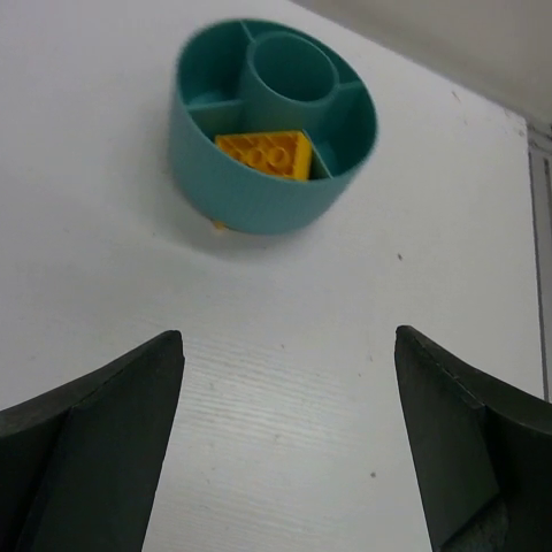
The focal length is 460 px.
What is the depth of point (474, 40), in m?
0.562
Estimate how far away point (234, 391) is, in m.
0.319
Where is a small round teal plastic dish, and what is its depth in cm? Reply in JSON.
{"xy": [252, 75], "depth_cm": 28.5}
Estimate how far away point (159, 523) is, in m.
0.271
